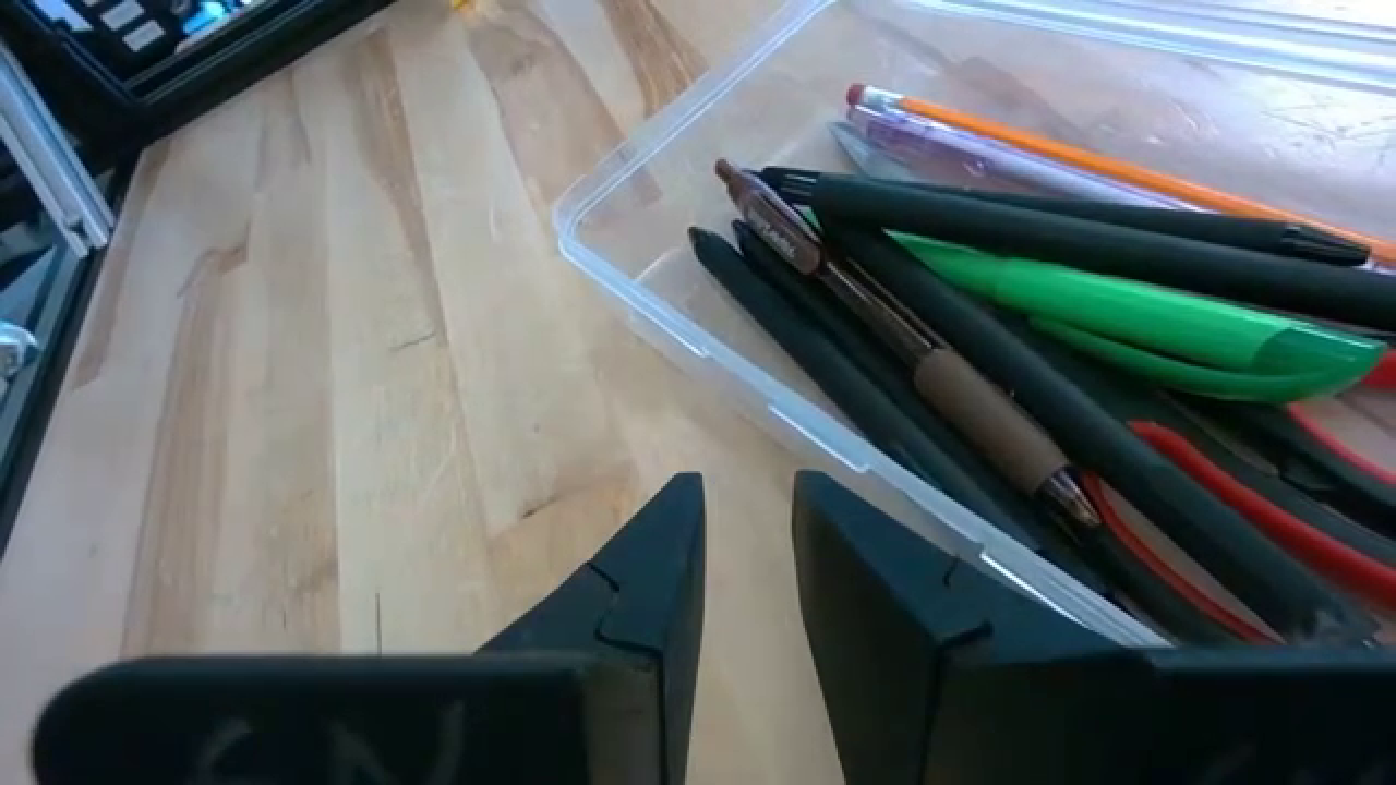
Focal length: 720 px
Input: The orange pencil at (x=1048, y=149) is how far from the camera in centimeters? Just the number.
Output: 18.1
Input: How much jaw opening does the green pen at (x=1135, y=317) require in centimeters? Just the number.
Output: 1.6
